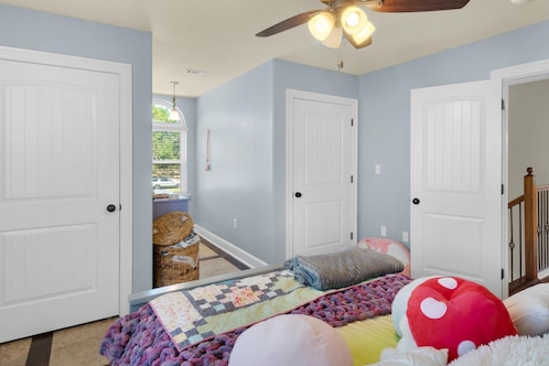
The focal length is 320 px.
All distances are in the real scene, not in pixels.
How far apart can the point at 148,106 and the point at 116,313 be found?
1.76 m

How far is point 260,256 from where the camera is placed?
12.4 feet

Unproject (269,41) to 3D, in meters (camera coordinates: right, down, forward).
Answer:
(-0.04, -1.32, 2.93)

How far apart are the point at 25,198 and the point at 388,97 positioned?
3.54 meters

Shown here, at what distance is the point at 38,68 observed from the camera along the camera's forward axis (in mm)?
2474

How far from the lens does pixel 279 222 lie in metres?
3.54

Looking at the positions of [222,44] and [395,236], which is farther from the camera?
[395,236]

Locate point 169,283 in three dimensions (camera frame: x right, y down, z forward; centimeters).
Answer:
(-98, 94, 313)

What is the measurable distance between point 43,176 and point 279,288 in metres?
2.06

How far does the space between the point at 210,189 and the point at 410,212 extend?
324 centimetres

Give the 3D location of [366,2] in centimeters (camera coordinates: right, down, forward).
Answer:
(45, -88, 151)

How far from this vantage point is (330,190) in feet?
12.6

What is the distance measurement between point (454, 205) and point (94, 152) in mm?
3183

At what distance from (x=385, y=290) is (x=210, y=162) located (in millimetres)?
4161

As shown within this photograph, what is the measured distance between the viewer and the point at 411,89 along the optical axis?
3242 mm

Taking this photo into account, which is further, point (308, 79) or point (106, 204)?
point (308, 79)

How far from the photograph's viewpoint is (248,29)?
8.76 ft

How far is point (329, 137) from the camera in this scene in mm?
3816

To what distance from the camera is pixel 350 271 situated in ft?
5.57

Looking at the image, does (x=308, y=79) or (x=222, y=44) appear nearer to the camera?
(x=222, y=44)

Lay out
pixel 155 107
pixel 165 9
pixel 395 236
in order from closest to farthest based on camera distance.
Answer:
pixel 165 9 < pixel 395 236 < pixel 155 107

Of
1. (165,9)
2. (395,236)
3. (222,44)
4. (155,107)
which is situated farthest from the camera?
(155,107)

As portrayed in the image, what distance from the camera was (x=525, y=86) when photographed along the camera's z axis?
3.48m
